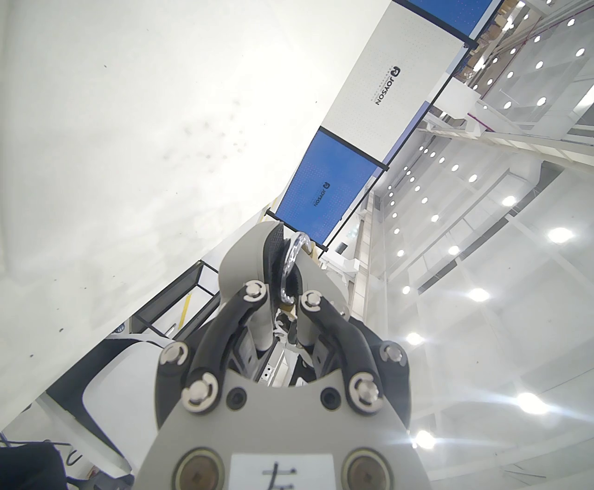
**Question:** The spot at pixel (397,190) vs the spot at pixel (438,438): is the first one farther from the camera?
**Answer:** yes

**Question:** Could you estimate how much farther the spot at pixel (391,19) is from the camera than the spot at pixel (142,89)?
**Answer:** by 6.4 feet

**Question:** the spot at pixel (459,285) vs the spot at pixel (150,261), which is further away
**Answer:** That's the spot at pixel (459,285).

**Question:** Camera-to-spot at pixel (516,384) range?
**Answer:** Around 18.2 feet.

